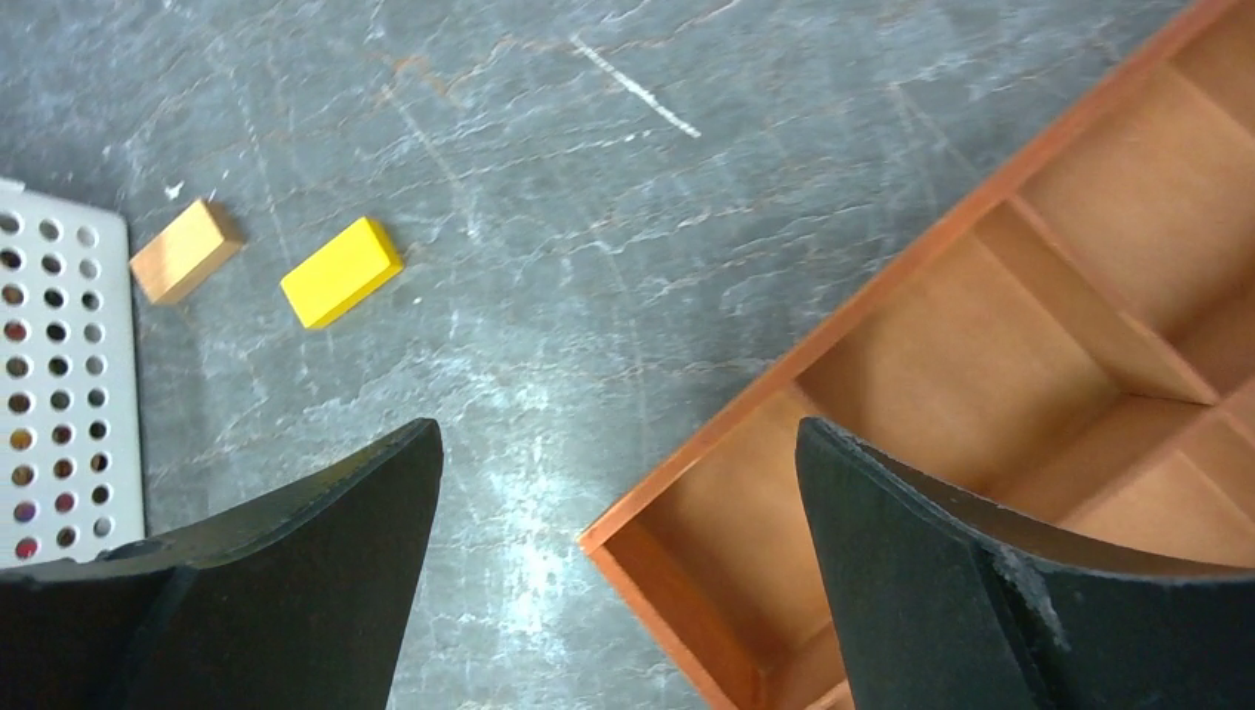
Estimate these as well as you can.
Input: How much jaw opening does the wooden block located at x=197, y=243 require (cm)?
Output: 2.8 cm
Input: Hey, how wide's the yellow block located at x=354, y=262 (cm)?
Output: 2.8 cm
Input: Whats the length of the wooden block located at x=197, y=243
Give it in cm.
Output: 5.4 cm
